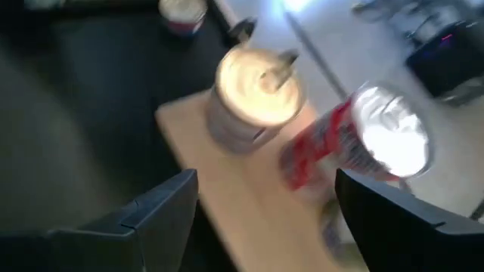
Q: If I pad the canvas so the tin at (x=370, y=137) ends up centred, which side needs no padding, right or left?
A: left
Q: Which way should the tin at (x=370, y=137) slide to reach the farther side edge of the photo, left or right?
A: left
